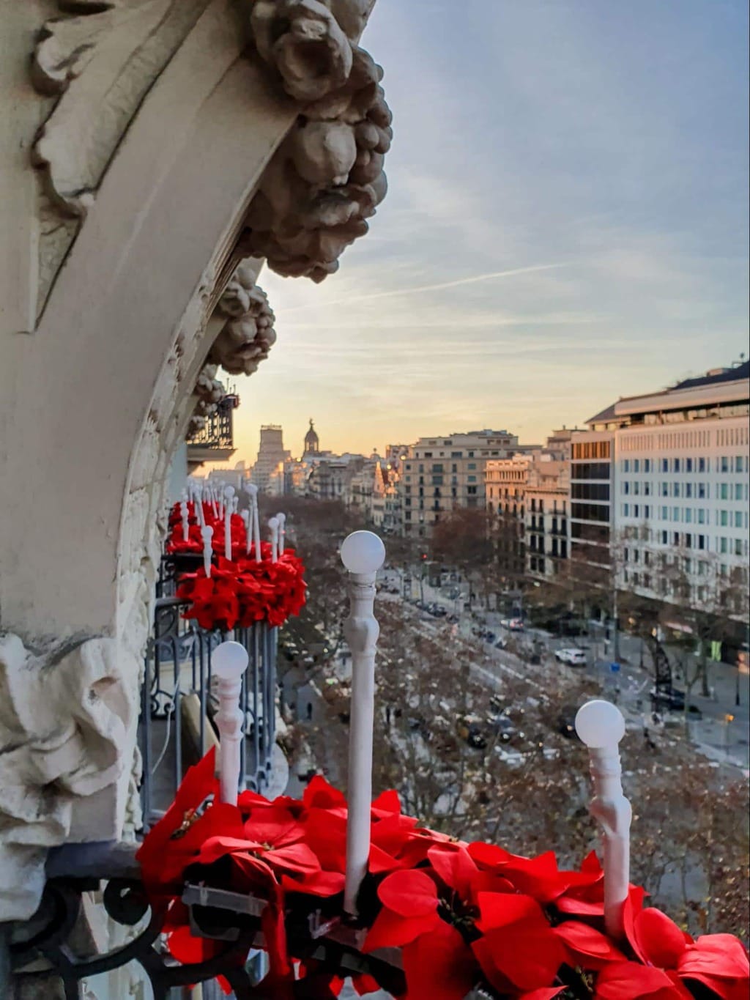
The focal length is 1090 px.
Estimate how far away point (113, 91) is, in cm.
146.0
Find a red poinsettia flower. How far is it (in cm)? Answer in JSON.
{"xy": [186, 829], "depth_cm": 143.9}
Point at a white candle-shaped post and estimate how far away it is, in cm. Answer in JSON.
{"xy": [362, 702], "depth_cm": 134.2}
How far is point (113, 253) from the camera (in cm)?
145.4
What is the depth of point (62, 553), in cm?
147.1
